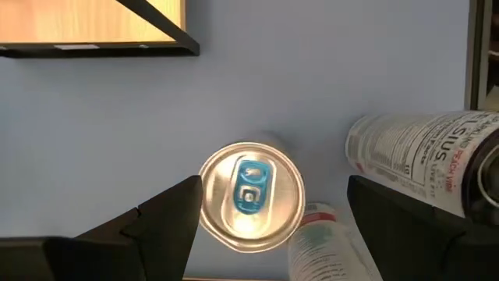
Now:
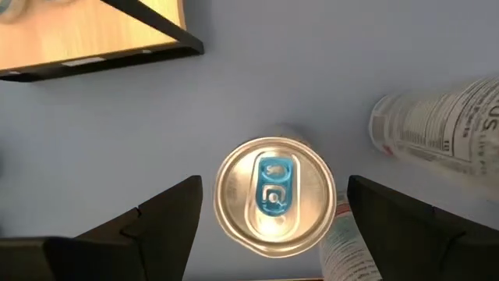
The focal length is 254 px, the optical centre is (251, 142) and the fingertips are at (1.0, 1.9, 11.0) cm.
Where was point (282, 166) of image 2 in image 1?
[259, 170]
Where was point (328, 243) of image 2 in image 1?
[297, 247]
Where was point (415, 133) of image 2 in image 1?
[384, 155]
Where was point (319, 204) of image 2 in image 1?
[289, 206]
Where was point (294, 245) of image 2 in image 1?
[264, 242]
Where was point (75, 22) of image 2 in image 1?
[74, 6]
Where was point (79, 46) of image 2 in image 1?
[75, 31]
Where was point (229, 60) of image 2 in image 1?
[223, 64]
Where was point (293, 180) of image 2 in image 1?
[268, 183]
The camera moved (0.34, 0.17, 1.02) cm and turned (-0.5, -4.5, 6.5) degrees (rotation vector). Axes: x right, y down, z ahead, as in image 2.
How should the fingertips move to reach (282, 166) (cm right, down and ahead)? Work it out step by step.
Match in image 1: (259, 170)
Lens distortion: small
Corrected for the turn = (259, 170) rotated by (0.5, 4.5, -6.5) degrees = (282, 166)
Disparity in x = 282 - 282 = 0 px, too small to triangulate
Estimated depth ≈ 9.6 cm
Right of the camera = (x - centre x) · depth / focal length = (282 - 251) · 9.6 / 254 = 1.2 cm
Down from the camera = (y - centre y) · depth / focal length = (166 - 142) · 9.6 / 254 = 0.9 cm
Offset = (right, down, depth) - fingertips = (1.2, 0.9, 9.6) - (1.0, 1.9, 11.0) = (0.2, -1.0, -1.4) cm
Between the fingers? maybe
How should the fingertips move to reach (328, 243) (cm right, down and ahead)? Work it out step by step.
Match in image 1: (297, 247)
Lens distortion: small
Corrected for the turn = (297, 247) rotated by (0.5, 4.5, -6.5) degrees = (329, 239)
Disparity in y = 239 - 243 = -4 px, too small to triangulate
Estimated depth ≈ 16.8 cm
Right of the camera = (x - centre x) · depth / focal length = (328 - 251) · 16.8 / 254 = 5.1 cm
Down from the camera = (y - centre y) · depth / focal length = (243 - 142) · 16.8 / 254 = 6.7 cm
Offset = (right, down, depth) - fingertips = (5.1, 6.7, 16.8) - (1.0, 1.9, 11.0) = (4.1, 4.8, 5.8) cm
Between the fingers? no
